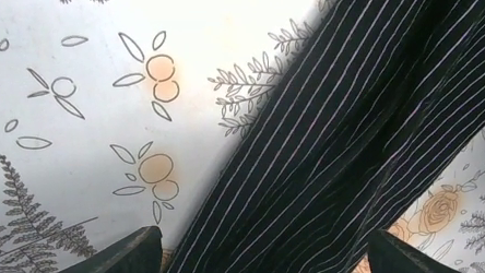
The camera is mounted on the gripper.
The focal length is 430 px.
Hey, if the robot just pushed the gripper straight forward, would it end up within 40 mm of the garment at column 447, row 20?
nope
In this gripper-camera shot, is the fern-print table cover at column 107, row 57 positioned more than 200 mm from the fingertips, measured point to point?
nope
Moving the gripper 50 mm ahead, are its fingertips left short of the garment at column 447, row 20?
yep
